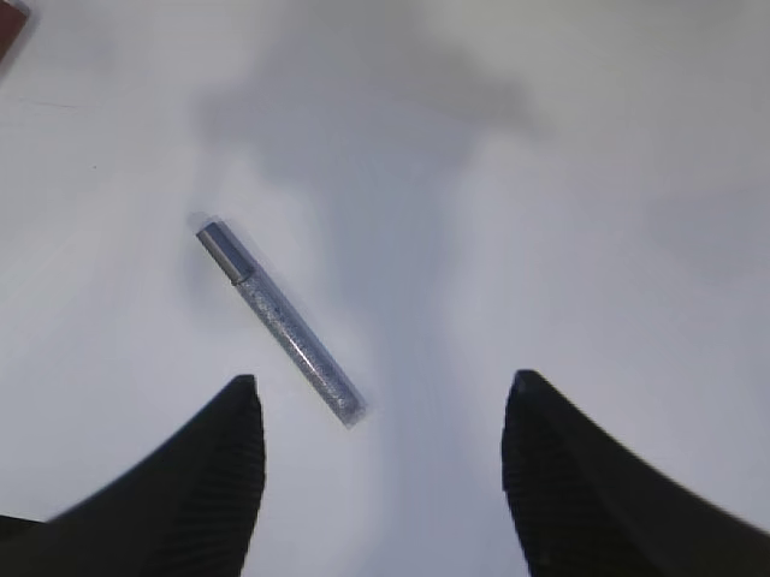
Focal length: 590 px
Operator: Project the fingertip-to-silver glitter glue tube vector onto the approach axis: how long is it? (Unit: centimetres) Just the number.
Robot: 17.1
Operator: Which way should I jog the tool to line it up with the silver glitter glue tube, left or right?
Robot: left
